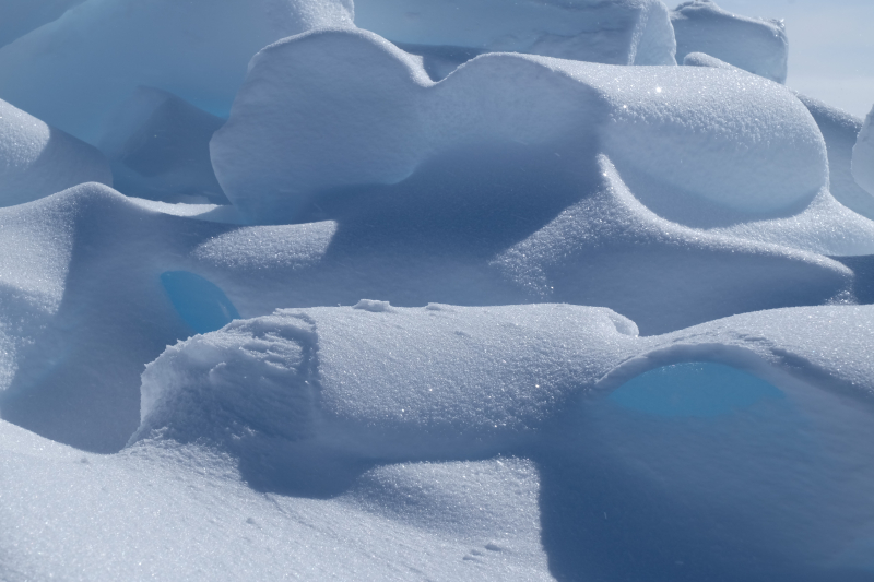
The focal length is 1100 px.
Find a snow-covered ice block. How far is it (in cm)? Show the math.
Pixel: (547, 105)
Opposite edges: (233, 114), (818, 131)
Size in the image = sqrt((818 - 233)^2 + (131 - 114)^2) = 585 px
Actual size ≈ 240.0 cm
Depth = focal length * actual size / size in the image = 1100 * 240.0 / 585 = 451.3 cm
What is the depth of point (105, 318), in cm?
394.2
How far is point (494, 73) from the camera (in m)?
4.304
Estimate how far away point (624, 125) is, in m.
4.140
